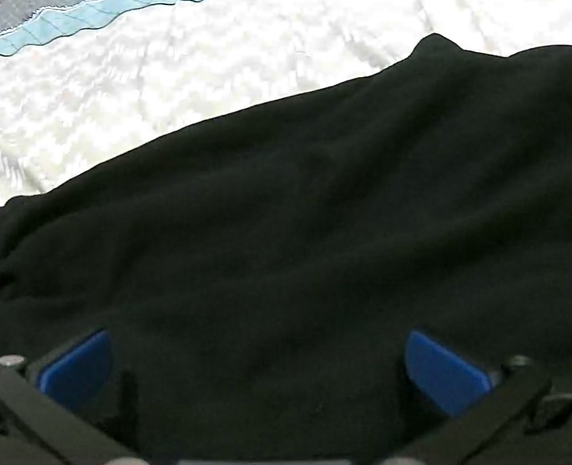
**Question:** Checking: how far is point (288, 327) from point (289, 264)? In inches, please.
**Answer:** approximately 1.3 in

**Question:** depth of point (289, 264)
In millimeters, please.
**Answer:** approximately 209 mm

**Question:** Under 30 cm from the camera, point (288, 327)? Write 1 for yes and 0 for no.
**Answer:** 1

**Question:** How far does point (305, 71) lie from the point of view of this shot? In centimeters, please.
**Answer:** approximately 31.4 cm

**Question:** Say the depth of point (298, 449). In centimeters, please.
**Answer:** approximately 16.1 cm

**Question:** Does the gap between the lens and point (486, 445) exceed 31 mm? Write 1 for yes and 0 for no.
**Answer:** 1

